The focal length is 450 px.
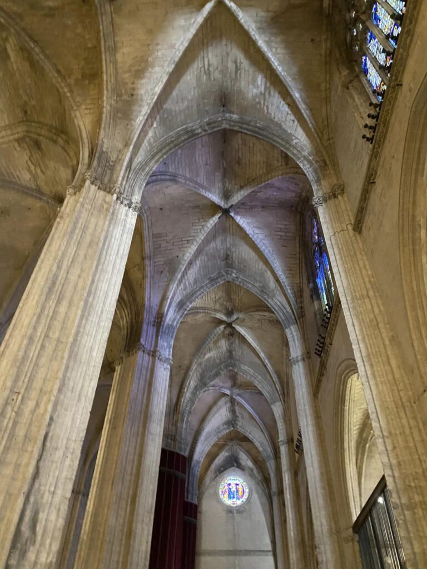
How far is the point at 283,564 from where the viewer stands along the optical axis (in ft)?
51.7

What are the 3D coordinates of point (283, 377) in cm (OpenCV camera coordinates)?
(228, 304, 1457)

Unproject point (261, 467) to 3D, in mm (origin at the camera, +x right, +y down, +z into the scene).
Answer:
(2247, 8533, 20859)

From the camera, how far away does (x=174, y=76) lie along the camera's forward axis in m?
8.54

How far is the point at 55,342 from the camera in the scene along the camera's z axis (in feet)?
16.2

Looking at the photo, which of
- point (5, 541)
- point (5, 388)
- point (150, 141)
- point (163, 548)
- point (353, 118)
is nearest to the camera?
point (5, 541)

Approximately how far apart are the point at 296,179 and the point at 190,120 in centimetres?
317

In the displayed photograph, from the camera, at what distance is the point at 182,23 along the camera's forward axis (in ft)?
27.5

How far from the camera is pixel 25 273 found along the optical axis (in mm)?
11375

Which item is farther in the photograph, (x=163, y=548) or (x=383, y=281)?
(x=163, y=548)

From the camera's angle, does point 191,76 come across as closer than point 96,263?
No

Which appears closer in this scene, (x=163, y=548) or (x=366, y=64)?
(x=366, y=64)

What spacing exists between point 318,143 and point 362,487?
699cm

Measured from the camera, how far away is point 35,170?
10.0 meters

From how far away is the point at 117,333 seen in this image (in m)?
13.9

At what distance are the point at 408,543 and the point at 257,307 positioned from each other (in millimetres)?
10448

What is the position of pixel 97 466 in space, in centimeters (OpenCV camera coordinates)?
(-220, 345, 846)

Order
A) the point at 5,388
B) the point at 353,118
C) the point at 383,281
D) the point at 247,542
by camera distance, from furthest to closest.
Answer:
the point at 247,542
the point at 353,118
the point at 383,281
the point at 5,388

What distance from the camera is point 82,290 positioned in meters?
5.58

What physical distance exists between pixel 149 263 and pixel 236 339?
5.29 metres

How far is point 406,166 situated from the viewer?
4.82 metres

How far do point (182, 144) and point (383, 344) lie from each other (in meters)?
5.86

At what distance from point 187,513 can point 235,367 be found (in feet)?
18.5
